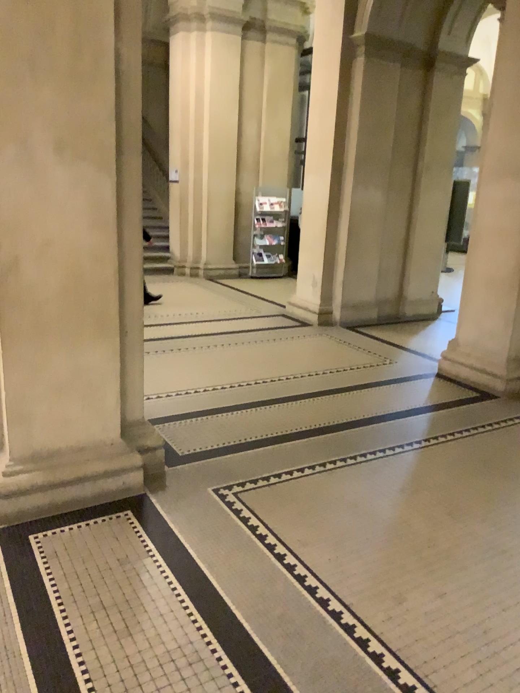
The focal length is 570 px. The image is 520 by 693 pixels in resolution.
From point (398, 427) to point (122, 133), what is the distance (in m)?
2.63

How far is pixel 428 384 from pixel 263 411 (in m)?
1.58

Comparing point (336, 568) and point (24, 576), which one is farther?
point (336, 568)

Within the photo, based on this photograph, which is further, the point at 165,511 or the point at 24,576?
the point at 165,511

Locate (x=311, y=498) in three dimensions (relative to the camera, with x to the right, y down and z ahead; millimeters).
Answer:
(280, 851, 3066)

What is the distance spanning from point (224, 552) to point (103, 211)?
1.65m

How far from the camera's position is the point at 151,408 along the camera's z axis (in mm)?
4141

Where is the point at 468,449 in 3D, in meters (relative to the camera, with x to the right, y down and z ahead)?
(1.37, 0.72, 3.75)

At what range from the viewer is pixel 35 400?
272 cm

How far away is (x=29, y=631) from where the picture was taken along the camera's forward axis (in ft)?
6.74

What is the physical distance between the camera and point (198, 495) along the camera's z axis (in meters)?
3.03

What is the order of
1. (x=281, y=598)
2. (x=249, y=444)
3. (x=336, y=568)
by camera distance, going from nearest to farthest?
(x=281, y=598) < (x=336, y=568) < (x=249, y=444)

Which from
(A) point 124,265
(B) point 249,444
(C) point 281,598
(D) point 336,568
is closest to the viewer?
(C) point 281,598

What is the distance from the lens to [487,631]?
85.9 inches

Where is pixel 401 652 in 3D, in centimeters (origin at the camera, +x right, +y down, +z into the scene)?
(51, 113, 206)

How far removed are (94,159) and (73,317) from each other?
727 mm

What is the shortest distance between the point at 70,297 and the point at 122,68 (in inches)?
42.4

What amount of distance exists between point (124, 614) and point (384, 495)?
1546mm

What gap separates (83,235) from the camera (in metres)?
2.64

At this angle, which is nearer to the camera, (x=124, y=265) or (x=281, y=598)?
(x=281, y=598)

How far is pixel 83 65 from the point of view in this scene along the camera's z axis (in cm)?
248

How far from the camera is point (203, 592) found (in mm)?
2289

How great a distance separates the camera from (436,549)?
105 inches
